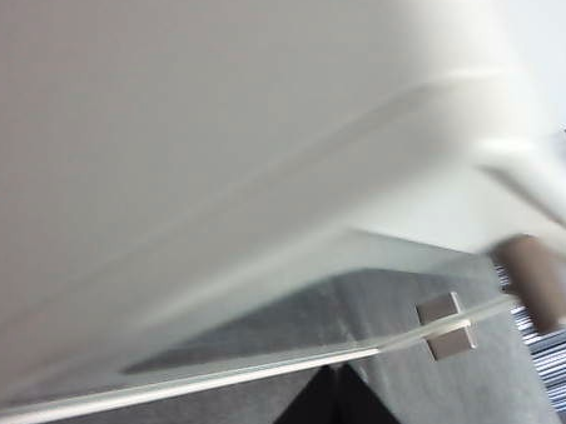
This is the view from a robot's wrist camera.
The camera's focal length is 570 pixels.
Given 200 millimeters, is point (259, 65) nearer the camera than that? yep
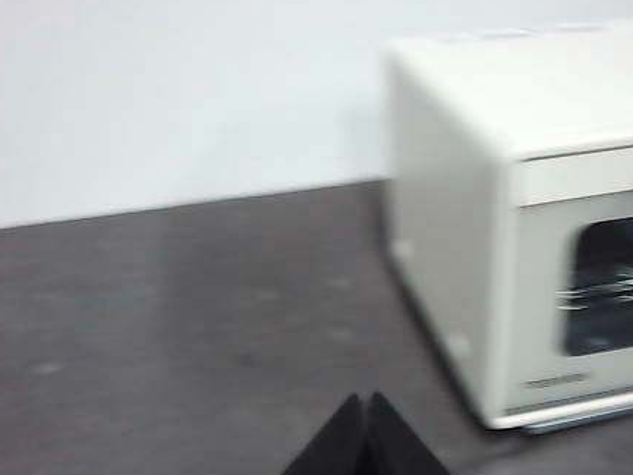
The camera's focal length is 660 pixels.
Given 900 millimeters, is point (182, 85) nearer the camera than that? yep
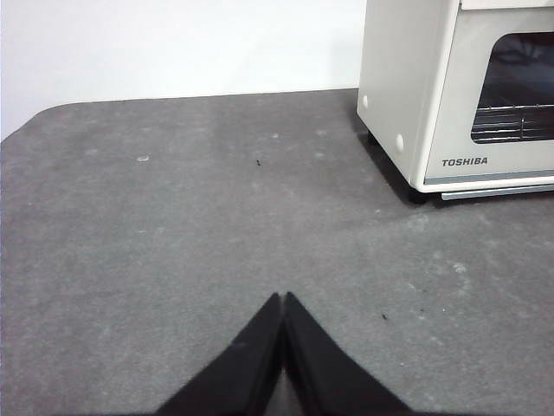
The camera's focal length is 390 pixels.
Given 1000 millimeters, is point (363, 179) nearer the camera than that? yep
